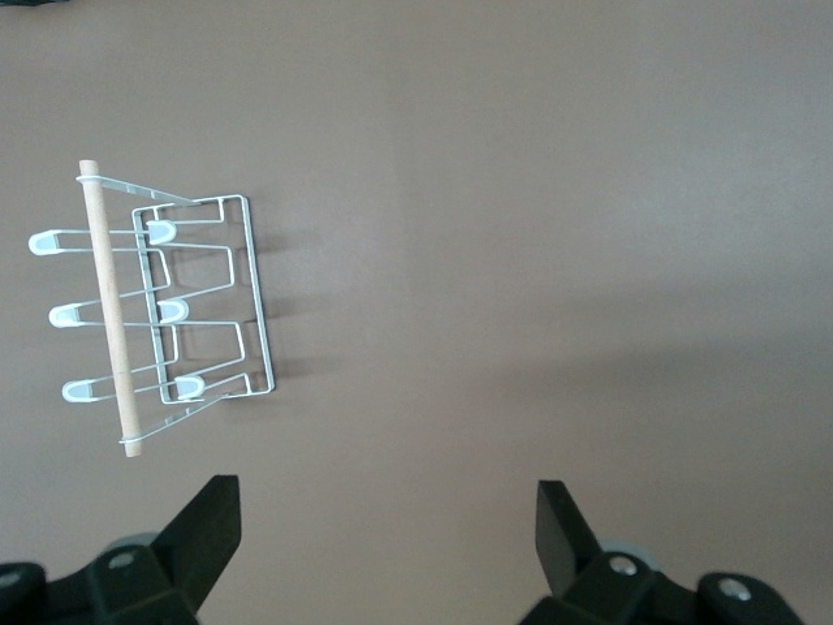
<question>What's the distance from the claw tips to the wooden dowel?</question>
<answer>approx 15.3 inches</answer>
